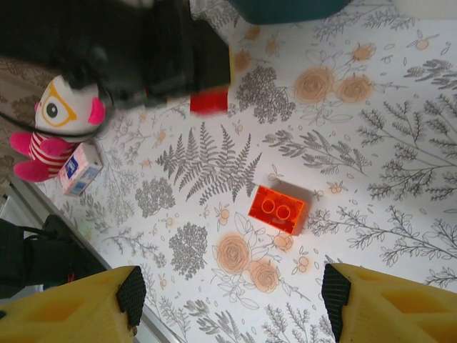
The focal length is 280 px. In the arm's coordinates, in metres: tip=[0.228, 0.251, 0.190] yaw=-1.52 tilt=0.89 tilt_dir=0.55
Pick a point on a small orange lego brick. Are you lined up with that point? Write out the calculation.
Small orange lego brick: at (281, 211)
Where the gripper would land if lowered straight down: (339, 265)
Offset right in the picture ≈ -0.040 m
Offset up in the picture ≈ 0.048 m
Picture right, in the arm's axes = (cos(yaw), sin(yaw)) = (cos(-1.52), sin(-1.52)) = (0.051, -0.999)
Picture up, in the arm's axes = (-sin(yaw), cos(yaw)) = (0.999, 0.051)
Move = offset right × picture right + offset up × picture up = -0.040 × (0.051, -0.999) + 0.048 × (0.999, 0.051) = (0.046, 0.042) m
New position = tip + move = (0.228, 0.251) + (0.046, 0.042) = (0.274, 0.293) m
Length of the move = √(0.046² + 0.042²) = 0.062 m
Lined up (within 0.02 m)? 0.062 ≥ 0.02, so no
